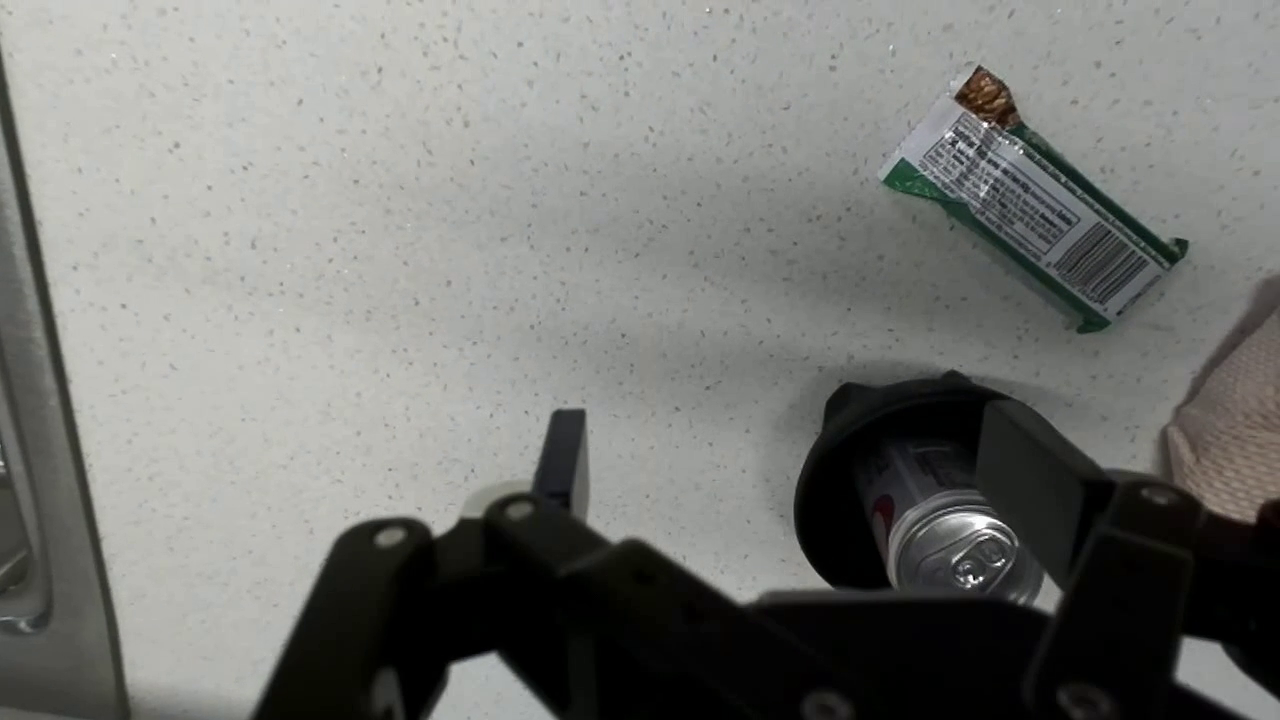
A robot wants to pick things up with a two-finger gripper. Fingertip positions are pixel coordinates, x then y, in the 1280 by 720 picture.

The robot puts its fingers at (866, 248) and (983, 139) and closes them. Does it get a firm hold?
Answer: No

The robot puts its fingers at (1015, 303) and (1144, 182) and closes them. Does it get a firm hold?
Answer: Yes

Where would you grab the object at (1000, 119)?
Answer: [[975, 264], [1092, 148]]

